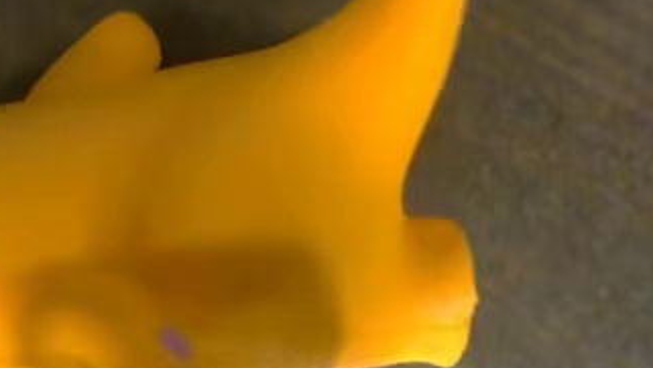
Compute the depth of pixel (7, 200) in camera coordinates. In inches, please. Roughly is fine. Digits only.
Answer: 4
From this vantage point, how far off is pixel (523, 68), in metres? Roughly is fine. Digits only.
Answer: 0.17
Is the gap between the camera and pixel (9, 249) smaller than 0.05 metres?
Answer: No.
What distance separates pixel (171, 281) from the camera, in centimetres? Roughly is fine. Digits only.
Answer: 10
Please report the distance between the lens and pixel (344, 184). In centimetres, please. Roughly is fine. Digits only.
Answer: 11
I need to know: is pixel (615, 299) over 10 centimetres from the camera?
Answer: Yes.
